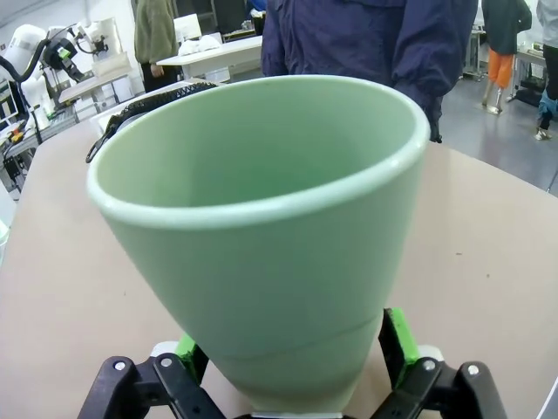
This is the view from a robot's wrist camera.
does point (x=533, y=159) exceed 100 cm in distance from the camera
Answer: yes
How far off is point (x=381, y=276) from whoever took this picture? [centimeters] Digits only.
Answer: 7.1
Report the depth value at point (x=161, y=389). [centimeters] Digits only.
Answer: 8.9
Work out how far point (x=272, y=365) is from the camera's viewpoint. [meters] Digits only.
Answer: 0.086
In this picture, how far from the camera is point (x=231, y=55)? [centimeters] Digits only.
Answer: 156.5
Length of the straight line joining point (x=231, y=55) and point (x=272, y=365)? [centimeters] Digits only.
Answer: 176.6
